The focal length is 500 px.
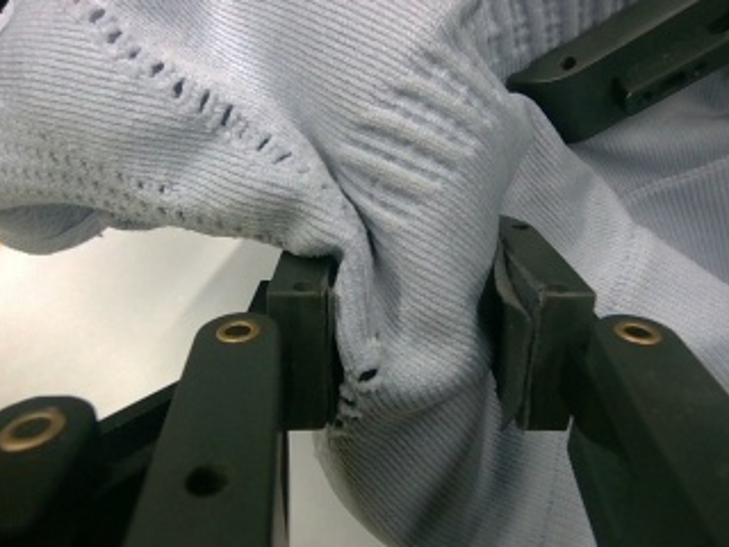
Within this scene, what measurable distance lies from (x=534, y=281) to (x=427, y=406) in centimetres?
2.9

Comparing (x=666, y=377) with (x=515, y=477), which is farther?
(x=515, y=477)

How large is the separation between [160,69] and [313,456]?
0.176 meters

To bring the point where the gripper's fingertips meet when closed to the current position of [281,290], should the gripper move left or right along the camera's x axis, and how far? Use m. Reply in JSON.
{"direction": "left", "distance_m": 0.021}

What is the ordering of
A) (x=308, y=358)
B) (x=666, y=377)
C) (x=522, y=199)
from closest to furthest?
(x=666, y=377)
(x=308, y=358)
(x=522, y=199)

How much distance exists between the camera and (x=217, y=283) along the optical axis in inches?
10.49

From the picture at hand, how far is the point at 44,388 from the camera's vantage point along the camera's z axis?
0.255m

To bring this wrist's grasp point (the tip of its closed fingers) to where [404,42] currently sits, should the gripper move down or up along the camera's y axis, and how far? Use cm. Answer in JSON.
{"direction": "up", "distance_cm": 3.3}

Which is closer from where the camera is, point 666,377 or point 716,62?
point 666,377

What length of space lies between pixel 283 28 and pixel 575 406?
0.078m

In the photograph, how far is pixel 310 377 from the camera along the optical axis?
0.276ft

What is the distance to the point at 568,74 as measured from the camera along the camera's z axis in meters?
0.089

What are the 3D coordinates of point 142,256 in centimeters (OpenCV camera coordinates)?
(-12.6, -1.0, 28.4)

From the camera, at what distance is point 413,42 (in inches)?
3.18

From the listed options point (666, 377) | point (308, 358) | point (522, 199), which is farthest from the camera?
point (522, 199)

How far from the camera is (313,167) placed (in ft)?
0.284

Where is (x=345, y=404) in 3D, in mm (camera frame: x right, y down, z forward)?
(-3, 23, 88)

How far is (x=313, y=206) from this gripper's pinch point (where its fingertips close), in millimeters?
27

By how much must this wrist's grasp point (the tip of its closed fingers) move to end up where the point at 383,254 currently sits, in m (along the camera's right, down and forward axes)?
(-0.004, 0.001, -0.019)

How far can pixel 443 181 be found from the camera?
8.5cm

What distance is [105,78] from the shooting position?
0.082 meters

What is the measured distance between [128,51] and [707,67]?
0.330ft

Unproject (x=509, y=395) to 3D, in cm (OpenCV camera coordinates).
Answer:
(2.6, 2.2, 8.7)

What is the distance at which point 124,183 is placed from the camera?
0.090 m

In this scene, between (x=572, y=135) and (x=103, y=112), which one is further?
(x=572, y=135)

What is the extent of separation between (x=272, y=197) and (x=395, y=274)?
0.025 meters

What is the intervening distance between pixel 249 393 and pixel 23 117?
65 mm
